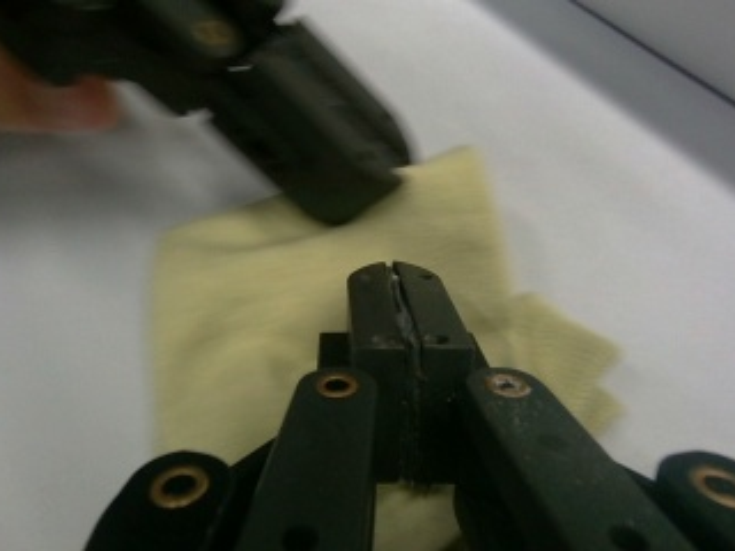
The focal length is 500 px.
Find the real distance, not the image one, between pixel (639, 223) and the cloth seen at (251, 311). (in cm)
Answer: 10.9
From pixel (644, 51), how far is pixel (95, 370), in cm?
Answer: 20.3
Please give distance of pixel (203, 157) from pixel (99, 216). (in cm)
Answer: 3.7
